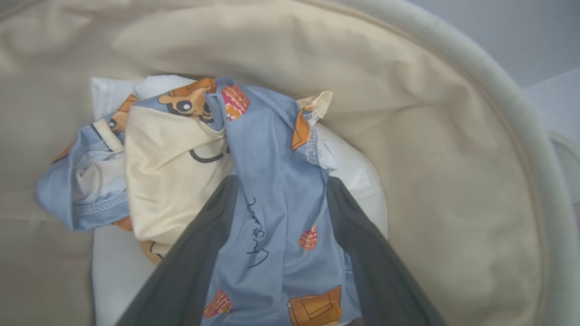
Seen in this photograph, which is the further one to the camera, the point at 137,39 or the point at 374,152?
the point at 374,152

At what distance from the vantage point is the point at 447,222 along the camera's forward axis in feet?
0.511

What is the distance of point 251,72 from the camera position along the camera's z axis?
0.169 m

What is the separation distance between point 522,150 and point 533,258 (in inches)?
2.29

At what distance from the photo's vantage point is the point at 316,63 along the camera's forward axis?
15.7 cm

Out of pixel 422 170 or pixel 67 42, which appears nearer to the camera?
pixel 67 42

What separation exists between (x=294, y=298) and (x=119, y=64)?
20.4cm

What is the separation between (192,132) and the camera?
0.508ft

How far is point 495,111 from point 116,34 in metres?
0.231

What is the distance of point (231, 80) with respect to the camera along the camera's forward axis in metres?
0.169

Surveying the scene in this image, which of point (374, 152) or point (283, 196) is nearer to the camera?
point (283, 196)

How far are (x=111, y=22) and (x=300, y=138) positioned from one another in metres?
0.136

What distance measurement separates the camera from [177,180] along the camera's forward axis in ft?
0.496

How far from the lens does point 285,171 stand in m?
0.164

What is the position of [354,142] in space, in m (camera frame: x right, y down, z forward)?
(0.070, -0.016, 0.234)

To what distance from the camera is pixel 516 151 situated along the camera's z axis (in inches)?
4.74

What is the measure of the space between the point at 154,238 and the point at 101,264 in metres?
0.062

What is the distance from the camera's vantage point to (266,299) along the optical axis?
0.150 m

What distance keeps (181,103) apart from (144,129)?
29mm

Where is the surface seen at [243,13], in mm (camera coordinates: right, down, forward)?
(-26, -85, 130)

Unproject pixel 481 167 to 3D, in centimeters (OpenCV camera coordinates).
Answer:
(12.2, 0.5, 13.7)
